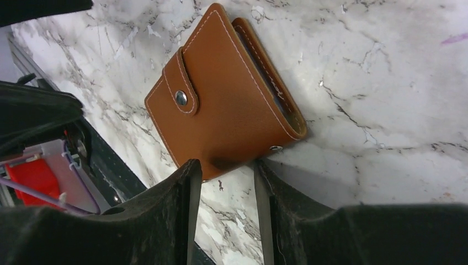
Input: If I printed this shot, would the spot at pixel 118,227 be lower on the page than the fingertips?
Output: Yes.
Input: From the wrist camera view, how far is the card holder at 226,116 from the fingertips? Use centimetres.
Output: It measures 3.3cm.
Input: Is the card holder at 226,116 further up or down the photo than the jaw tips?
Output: The card holder at 226,116 is further up in the photo.
